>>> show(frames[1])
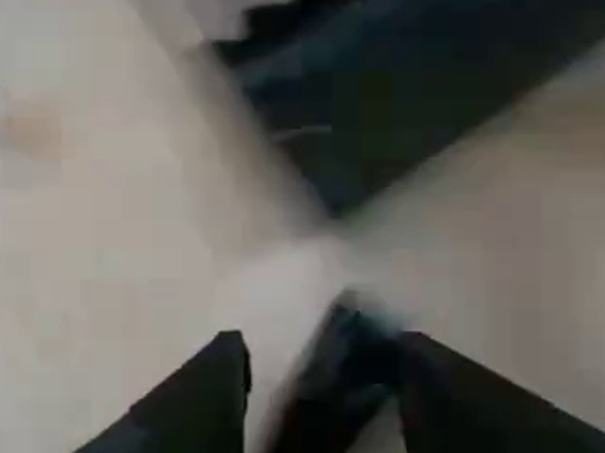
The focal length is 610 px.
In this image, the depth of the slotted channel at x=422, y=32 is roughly 12.0 centimeters.
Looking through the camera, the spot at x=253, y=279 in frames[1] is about 12.8 centimeters away.
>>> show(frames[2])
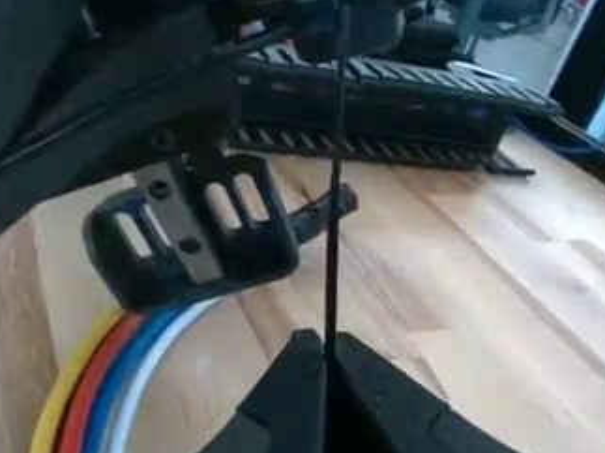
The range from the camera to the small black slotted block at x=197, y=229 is 16.9 centimeters.
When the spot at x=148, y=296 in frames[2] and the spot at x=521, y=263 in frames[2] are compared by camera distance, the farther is the spot at x=521, y=263 in frames[2].
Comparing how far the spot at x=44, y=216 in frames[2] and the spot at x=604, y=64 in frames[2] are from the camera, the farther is the spot at x=604, y=64 in frames[2].
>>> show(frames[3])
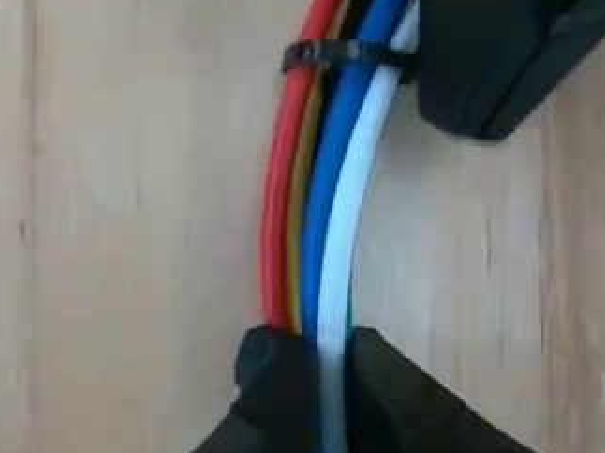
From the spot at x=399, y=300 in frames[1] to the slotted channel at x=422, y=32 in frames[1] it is 5.2 centimeters.
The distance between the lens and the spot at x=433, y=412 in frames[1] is 8.9 centimeters.
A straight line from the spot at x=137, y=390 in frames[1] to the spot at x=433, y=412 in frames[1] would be 6.7 centimeters long.
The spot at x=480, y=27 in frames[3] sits 8.0 centimeters from the camera.
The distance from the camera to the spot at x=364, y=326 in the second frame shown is 24.5 centimeters.
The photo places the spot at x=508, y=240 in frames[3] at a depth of 10.4 centimeters.
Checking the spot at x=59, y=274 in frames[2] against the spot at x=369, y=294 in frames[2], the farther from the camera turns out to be the spot at x=369, y=294 in frames[2].
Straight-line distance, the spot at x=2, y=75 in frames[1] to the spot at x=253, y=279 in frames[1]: 11.5 centimeters.
